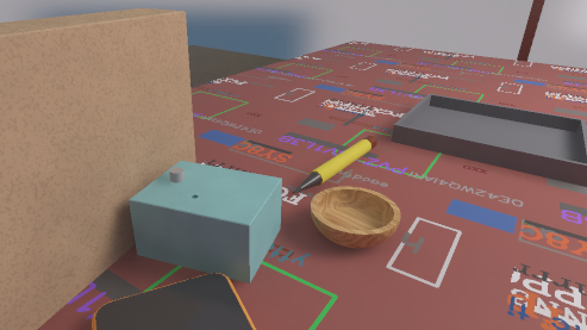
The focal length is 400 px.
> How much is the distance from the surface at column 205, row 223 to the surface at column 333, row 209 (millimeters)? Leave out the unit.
110
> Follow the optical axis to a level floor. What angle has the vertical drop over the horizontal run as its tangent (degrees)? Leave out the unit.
26
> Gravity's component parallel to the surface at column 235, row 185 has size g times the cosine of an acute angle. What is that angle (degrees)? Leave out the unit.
90
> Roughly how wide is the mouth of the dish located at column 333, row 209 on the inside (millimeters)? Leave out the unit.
52
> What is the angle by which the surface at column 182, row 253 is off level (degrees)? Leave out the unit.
90
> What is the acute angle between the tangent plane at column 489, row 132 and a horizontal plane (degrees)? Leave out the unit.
0
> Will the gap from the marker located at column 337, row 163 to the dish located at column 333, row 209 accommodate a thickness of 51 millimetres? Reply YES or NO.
NO.
